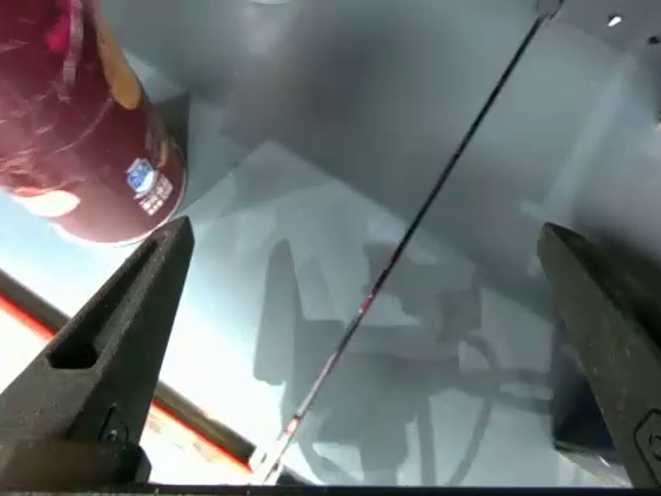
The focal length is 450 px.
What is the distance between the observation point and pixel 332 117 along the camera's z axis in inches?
9.27

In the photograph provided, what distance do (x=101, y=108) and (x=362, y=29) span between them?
0.159 m

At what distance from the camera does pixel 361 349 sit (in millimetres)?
205

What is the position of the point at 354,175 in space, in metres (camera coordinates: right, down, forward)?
(0.012, -0.036, 0.227)

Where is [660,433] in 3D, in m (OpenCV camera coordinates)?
(0.056, 0.032, 0.076)

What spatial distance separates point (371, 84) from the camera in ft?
0.793

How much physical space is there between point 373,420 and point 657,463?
13.2 cm

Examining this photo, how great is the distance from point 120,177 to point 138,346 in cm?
10.5

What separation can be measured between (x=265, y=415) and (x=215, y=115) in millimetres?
149

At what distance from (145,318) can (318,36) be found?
207 millimetres

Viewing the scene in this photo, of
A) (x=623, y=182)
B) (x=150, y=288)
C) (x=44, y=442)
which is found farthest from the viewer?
(x=623, y=182)

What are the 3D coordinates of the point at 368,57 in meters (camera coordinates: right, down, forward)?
(0.021, -0.105, 0.246)

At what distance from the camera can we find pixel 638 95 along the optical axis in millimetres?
246

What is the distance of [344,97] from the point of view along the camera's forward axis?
23.9cm

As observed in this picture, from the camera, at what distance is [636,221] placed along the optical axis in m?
0.226

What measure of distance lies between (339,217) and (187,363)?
0.318ft

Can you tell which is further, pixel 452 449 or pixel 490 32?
pixel 490 32

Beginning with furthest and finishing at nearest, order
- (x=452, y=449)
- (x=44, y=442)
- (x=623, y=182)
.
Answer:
(x=623, y=182)
(x=452, y=449)
(x=44, y=442)

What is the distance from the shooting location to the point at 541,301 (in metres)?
0.213

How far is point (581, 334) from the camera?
10.0 cm

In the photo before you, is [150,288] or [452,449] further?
[452,449]

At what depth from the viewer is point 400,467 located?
0.628 ft

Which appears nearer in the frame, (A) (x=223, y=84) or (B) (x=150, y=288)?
(B) (x=150, y=288)
